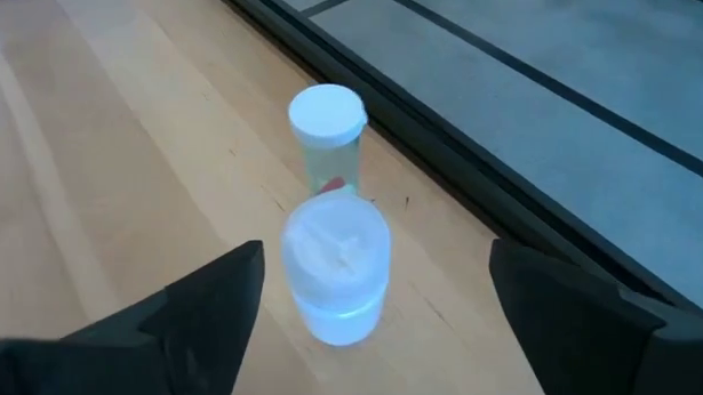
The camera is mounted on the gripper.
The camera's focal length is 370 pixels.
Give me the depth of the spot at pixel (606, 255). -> Roughly 14.6 cm.
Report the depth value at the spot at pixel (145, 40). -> Roughly 26.0 cm.
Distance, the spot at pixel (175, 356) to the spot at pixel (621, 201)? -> Roughly 142.0 cm.
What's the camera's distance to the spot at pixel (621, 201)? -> Roughly 117.0 cm.
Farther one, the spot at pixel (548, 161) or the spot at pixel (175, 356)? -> The spot at pixel (548, 161).
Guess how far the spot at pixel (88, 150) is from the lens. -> Roughly 20.3 cm.
